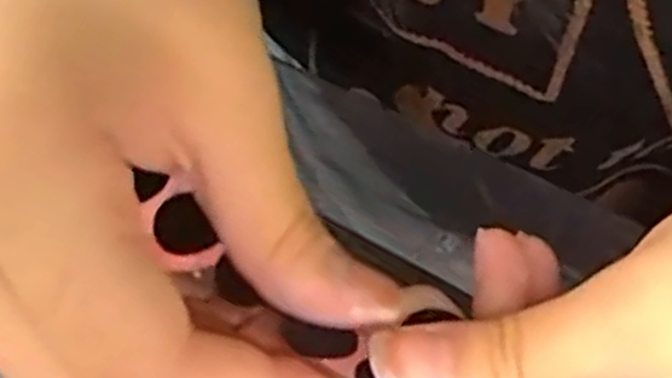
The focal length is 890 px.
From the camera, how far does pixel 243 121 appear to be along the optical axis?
144mm

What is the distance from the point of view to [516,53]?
7.51 inches

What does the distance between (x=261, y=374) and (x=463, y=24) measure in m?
0.094

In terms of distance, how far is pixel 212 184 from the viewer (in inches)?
5.72

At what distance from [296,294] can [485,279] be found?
0.134 feet

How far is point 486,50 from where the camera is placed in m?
0.196

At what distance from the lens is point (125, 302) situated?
0.123 m

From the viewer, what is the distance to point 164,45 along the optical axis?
0.434 ft

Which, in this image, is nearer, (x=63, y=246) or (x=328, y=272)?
(x=63, y=246)

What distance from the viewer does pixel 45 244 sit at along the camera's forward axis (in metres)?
0.118

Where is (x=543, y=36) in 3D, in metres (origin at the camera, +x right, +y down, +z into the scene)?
(0.043, -0.032, 0.182)

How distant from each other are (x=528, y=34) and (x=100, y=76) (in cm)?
9.7

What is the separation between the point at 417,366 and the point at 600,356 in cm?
2.9

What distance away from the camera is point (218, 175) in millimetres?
145

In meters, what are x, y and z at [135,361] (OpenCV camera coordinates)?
(-0.027, 0.024, 0.125)

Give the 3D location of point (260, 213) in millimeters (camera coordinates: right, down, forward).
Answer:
(-12, 4, 148)

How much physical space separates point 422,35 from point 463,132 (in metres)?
0.033

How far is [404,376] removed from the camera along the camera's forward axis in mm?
143

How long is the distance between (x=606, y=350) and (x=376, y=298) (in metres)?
0.039
